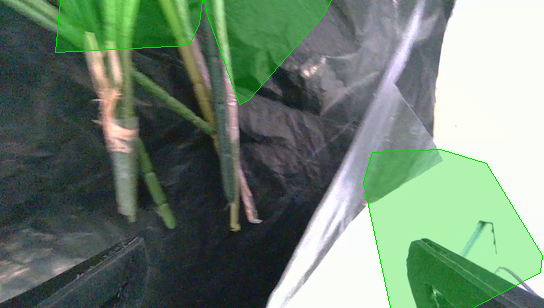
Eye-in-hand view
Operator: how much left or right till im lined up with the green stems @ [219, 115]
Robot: 3.5 cm to the left
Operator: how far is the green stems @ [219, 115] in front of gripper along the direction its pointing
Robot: 8.5 cm
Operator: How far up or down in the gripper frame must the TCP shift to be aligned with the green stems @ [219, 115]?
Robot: 2.2 cm up
